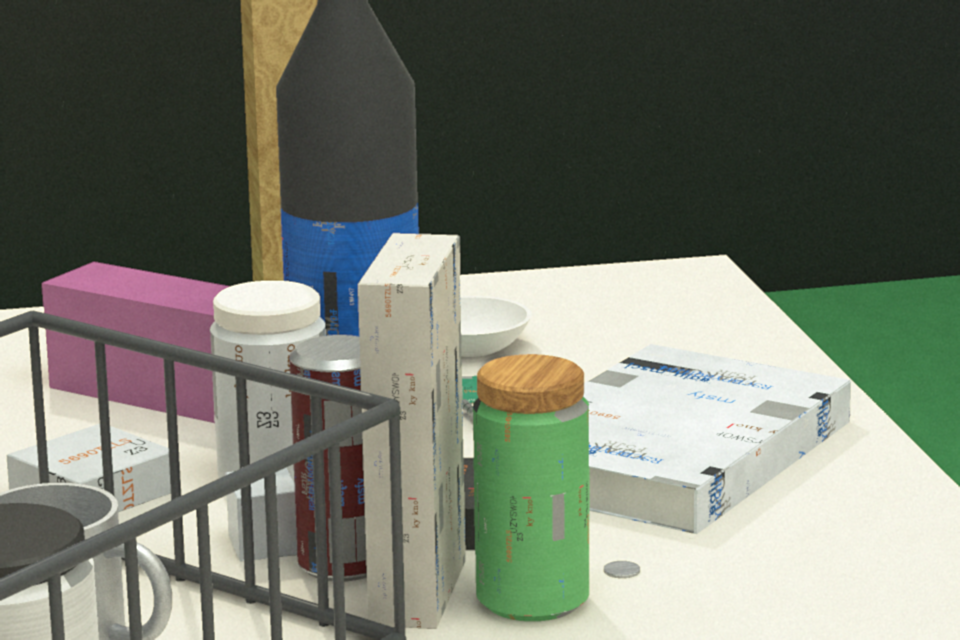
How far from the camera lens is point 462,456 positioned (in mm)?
1525

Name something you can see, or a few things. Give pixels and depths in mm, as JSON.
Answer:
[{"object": "box", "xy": [430, 422], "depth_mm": 1424}, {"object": "jar", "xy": [531, 487], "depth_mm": 1439}]

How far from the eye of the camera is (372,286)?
55.33 inches

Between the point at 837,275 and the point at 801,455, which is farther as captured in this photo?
the point at 837,275

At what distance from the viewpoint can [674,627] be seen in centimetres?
146.1

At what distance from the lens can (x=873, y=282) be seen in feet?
14.866

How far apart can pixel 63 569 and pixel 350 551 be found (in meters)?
0.330

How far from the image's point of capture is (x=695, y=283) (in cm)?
205.0

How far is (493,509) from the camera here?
1452mm

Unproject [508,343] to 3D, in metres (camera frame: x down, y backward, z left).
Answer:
(0.017, -1.890, -0.020)

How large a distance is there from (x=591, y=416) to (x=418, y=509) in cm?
27.5

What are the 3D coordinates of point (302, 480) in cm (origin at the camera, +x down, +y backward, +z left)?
(9.1, -151.3, 10.1)

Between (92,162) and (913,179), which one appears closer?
(92,162)

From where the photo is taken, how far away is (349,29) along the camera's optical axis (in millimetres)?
1653

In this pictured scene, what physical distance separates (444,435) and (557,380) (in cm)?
7.4

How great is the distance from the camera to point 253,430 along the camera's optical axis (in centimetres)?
163.0

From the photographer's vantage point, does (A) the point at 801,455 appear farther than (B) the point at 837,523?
Yes

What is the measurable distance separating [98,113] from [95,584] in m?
2.806
